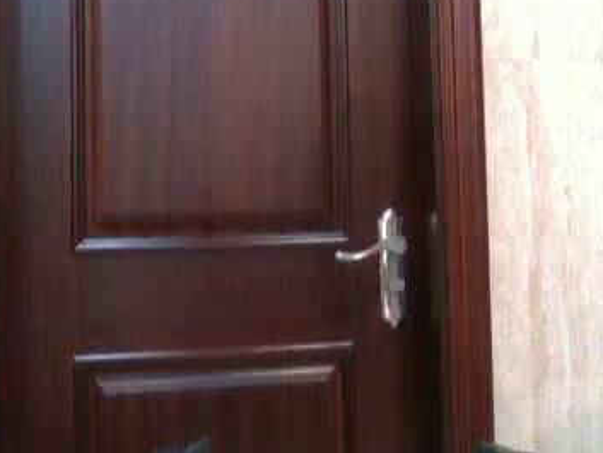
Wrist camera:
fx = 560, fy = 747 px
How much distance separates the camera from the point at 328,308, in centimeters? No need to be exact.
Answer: 97 cm
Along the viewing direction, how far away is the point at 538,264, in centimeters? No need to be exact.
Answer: 91 cm
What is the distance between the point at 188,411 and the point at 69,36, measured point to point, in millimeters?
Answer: 508 mm
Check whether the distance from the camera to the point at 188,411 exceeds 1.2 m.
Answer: No
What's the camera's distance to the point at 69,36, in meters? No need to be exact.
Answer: 0.95 m
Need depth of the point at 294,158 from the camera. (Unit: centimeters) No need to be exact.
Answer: 98 cm
